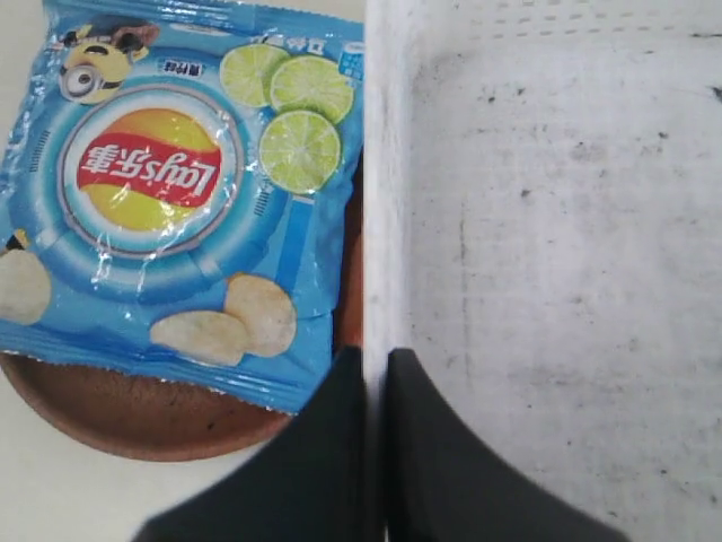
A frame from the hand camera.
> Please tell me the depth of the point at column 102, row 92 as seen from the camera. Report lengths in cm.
21.6 cm
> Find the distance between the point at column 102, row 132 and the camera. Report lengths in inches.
8.3 in
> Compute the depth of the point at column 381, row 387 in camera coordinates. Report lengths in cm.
10.2 cm
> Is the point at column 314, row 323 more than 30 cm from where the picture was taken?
nope
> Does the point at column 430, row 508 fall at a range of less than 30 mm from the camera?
nope
